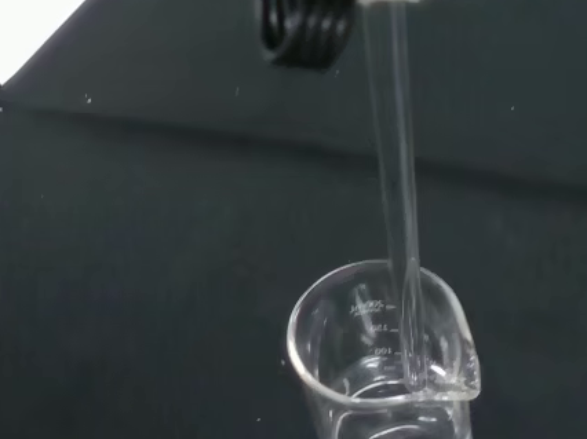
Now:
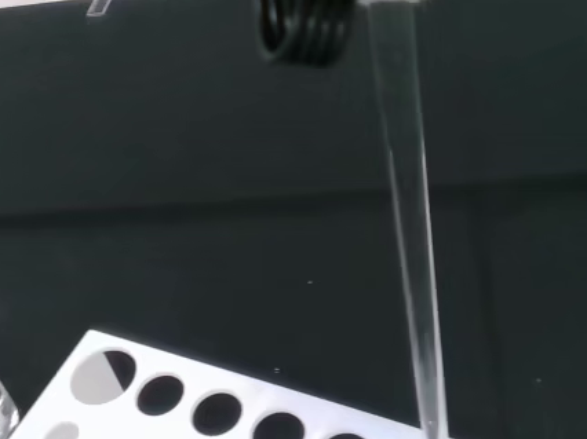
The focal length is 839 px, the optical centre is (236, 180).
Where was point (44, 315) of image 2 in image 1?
[491, 309]
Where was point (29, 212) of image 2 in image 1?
[455, 164]
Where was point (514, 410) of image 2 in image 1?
out of view
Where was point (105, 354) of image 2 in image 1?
out of view
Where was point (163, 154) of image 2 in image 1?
out of view
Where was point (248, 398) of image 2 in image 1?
out of view
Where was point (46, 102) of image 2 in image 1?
[464, 24]
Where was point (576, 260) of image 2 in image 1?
out of view
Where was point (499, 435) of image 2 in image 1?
out of view
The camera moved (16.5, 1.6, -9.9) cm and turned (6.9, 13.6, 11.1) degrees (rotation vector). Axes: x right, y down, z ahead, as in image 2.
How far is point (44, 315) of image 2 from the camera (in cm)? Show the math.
In image 1: (491, 309)
Lens distortion: small
Corrected for the turn = (491, 309) rotated by (-6.9, -13.6, -11.1) degrees = (318, 374)
Parallax in x = 318 − 44 = 274 px
Pixels from centre = 318 − 236 = 82 px
Depth = (focal length × move right − pixels from centre × move ahead) / parallax = (839 × 16.5 − 82 × (-9.9)) / 274 = (13843.5 − (-811.8)) / 274 = 14655.3 / 274 = 53.5 cm
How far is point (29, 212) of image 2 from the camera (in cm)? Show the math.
In image 1: (455, 164)
Lens distortion: small
Corrected for the turn = (455, 164) rotated by (-6.9, -13.6, -11.1) degrees = (255, 242)
Parallax in x = 255 − 29 = 226 px
Pixels from centre = 255 − 236 = 19 px
Depth = (focal length × move right − pixels from centre × move ahead) / parallax = (839 × 16.5 − 19 × (-9.9)) / 226 = (13843.5 − (-188.1)) / 226 = 14031.6 / 226 = 62.1 cm
